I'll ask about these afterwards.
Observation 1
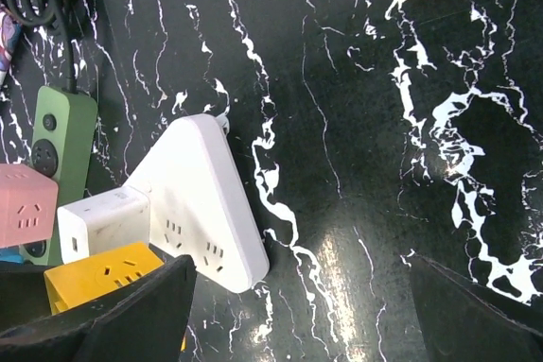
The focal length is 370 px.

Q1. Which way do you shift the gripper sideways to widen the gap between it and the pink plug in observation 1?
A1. Right.

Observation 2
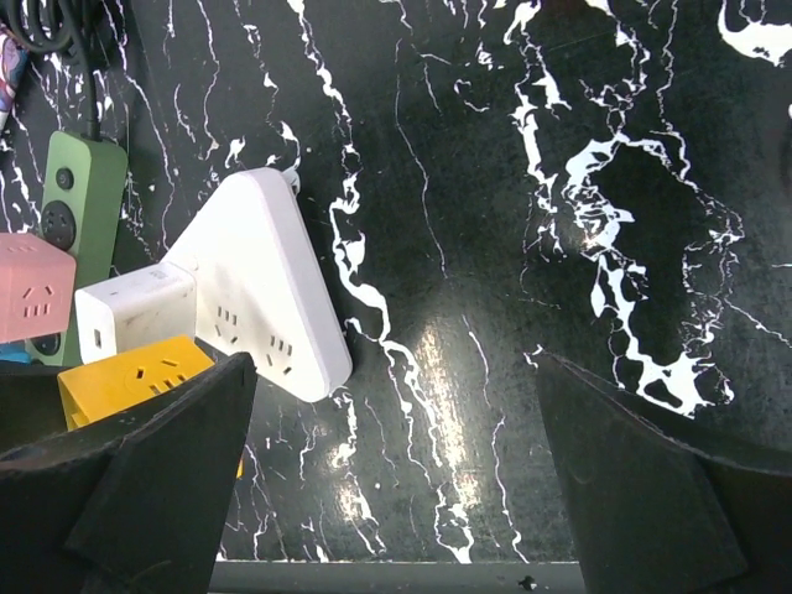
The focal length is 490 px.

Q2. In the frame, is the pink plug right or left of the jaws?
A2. Left.

